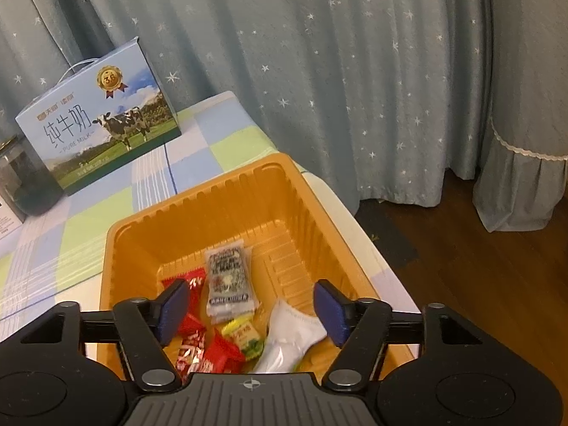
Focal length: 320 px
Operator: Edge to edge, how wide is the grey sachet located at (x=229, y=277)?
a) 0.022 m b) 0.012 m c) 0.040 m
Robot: c) 0.040 m
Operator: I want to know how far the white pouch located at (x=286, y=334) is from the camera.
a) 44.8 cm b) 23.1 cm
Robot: b) 23.1 cm
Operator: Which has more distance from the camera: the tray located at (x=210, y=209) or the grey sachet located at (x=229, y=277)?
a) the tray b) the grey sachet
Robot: a) the tray
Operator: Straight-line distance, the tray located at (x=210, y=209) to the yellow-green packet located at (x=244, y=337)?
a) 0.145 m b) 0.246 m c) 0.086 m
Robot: a) 0.145 m
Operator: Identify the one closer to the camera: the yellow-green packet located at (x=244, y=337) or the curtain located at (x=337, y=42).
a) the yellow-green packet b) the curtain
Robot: a) the yellow-green packet
